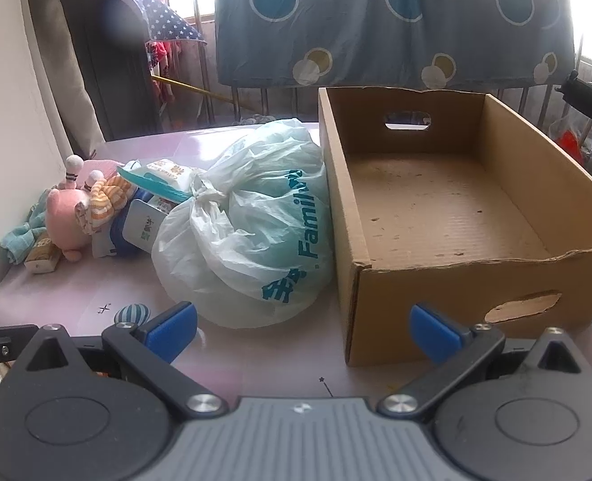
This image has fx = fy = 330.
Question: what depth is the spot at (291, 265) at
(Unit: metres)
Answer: 0.27

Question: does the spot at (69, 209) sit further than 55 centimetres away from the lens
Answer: nope

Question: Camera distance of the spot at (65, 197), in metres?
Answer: 0.32

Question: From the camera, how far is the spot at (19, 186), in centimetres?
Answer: 38

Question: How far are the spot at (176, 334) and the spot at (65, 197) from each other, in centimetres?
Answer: 33

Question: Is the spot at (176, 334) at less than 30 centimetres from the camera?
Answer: yep

